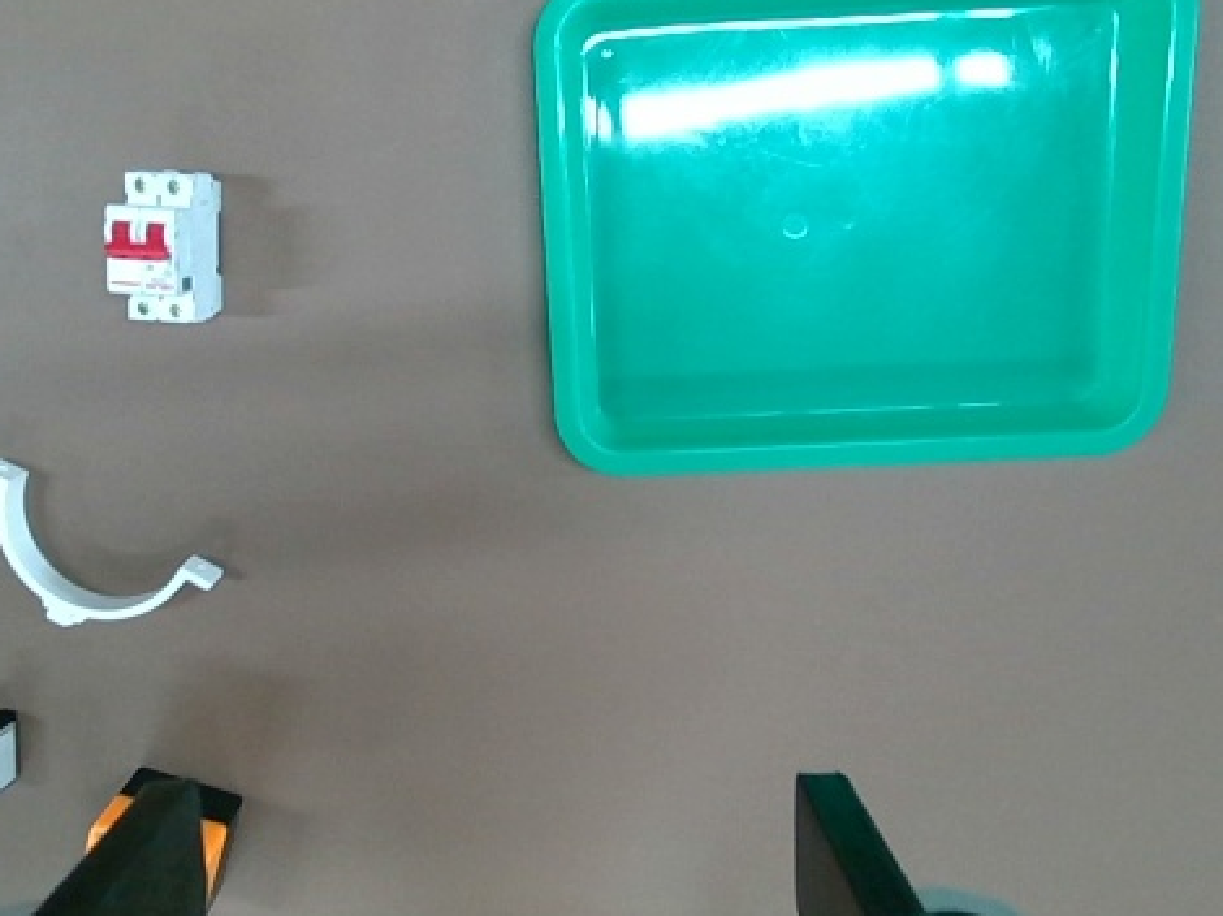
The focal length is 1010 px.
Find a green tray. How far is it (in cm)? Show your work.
Pixel: (862, 196)
Endpoints: (544, 228), (1183, 191)
Size in the image = √((1183 − 544)² + (228 − 191)²) = 640 px
Actual size ≈ 33.4 cm
Distance from the camera = focal length × actual size ÷ size in the image = 1010 × 33.4 ÷ 640 = 52.7 cm
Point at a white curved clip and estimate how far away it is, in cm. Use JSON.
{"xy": [71, 605], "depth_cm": 60.3}
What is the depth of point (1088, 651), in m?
0.60
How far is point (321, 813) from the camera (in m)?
0.65
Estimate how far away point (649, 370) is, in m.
0.58
